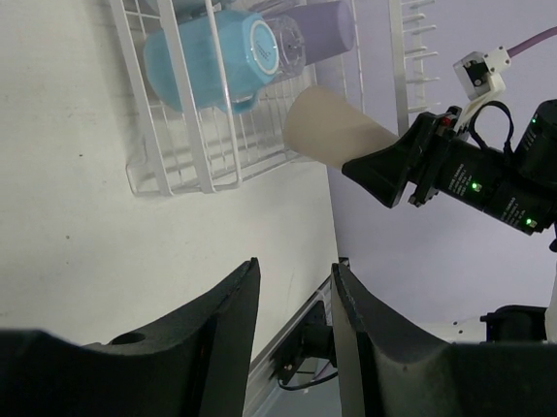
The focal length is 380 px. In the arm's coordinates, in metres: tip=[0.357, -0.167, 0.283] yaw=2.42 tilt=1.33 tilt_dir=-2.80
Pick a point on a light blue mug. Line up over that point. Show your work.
Light blue mug: pixel (246, 38)
Where the gripper would land: left of the image
Error right in the image ~ 0.113 m
Error up in the image ~ 0.198 m
Image right, in the arm's axes = (cos(yaw), sin(yaw)) = (cos(2.42), sin(2.42)) = (-0.751, 0.661)
Image up, in the arm's axes = (-sin(yaw), cos(yaw)) = (-0.661, -0.751)
Move = error right * image right + error up * image up = 0.113 * (-0.751, 0.661) + 0.198 * (-0.661, -0.751) = (-0.216, -0.074) m
Target = tip + move = (0.357, -0.167) + (-0.216, -0.074) = (0.141, -0.241) m
Length of the move = sqrt((-0.216)**2 + (-0.074)**2) = 0.228 m
Lined up before the move (within 0.02 m)? 0.228 >= 0.02, so no
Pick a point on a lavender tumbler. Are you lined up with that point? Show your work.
Lavender tumbler: pixel (326, 23)
Where the gripper would land: left of the image
Error right in the image ~ 0.262 m
Error up in the image ~ 0.306 m
Image right, in the arm's axes = (cos(yaw), sin(yaw)) = (cos(2.42), sin(2.42)) = (-0.751, 0.661)
Image up, in the arm's axes = (-sin(yaw), cos(yaw)) = (-0.661, -0.751)
Move = error right * image right + error up * image up = 0.262 * (-0.751, 0.661) + 0.306 * (-0.661, -0.751) = (-0.399, -0.057) m
Target = tip + move = (0.357, -0.167) + (-0.399, -0.057) = (-0.042, -0.224) m
Length of the move = sqrt((-0.399)**2 + (-0.057)**2) = 0.403 m
Lined up (within 0.02 m)? 0.403 >= 0.02, so no
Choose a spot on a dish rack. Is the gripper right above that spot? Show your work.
Dish rack: pixel (216, 140)
Where the gripper would land: left of the image
Error right in the image ~ 0.259 m
Error up in the image ~ 0.179 m
Image right, in the arm's axes = (cos(yaw), sin(yaw)) = (cos(2.42), sin(2.42)) = (-0.751, 0.661)
Image up, in the arm's axes = (-sin(yaw), cos(yaw)) = (-0.661, -0.751)
Move = error right * image right + error up * image up = 0.259 * (-0.751, 0.661) + 0.179 * (-0.661, -0.751) = (-0.313, 0.037) m
Target = tip + move = (0.357, -0.167) + (-0.313, 0.037) = (0.044, -0.130) m
Length of the move = sqrt((-0.313)**2 + 0.037**2) = 0.315 m
Lined up (within 0.02 m)? 0.315 >= 0.02, so no
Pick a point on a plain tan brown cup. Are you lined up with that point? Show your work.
Plain tan brown cup: pixel (326, 130)
Where the gripper would land: left of the image
Error right in the image ~ 0.249 m
Error up in the image ~ 0.162 m
Image right, in the arm's axes = (cos(yaw), sin(yaw)) = (cos(2.42), sin(2.42)) = (-0.751, 0.661)
Image up, in the arm's axes = (-sin(yaw), cos(yaw)) = (-0.661, -0.751)
Move = error right * image right + error up * image up = 0.249 * (-0.751, 0.661) + 0.162 * (-0.661, -0.751) = (-0.294, 0.043) m
Target = tip + move = (0.357, -0.167) + (-0.294, 0.043) = (0.063, -0.124) m
Length of the move = sqrt((-0.294)**2 + 0.043**2) = 0.297 m
Lined up (within 0.02 m)? 0.297 >= 0.02, so no
